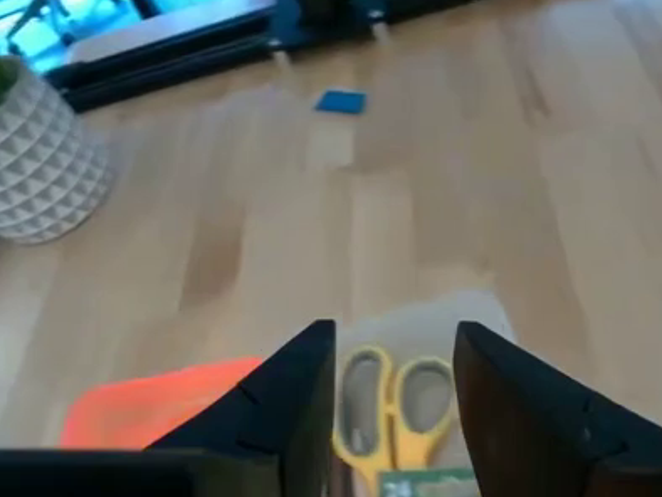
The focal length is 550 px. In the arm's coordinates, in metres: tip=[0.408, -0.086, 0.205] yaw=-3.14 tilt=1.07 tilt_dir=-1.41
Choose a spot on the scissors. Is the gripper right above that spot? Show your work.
Scissors: at (404, 445)
Where the gripper would land: below the picture
Error right in the picture ≈ -0.035 m
Error up in the picture ≈ 0.055 m
Picture right, in the arm's axes = (cos(yaw), sin(yaw)) = (cos(-3.14), sin(-3.14)) = (-1.000, -0.002)
Picture up, in the arm's axes = (-sin(yaw), cos(yaw)) = (0.002, -1.000)
Move = error right * picture right + error up * picture up = -0.035 * (-1.000, -0.002) + 0.055 * (0.002, -1.000) = (0.035, -0.055) m
Goal = tip + move = (0.408, -0.086) + (0.035, -0.055) = (0.443, -0.141) m
Length of the move = sqrt(0.035^2 + (-0.055)^2) = 0.065 m
Lined up (within 0.02 m)? 0.065 >= 0.02, so no
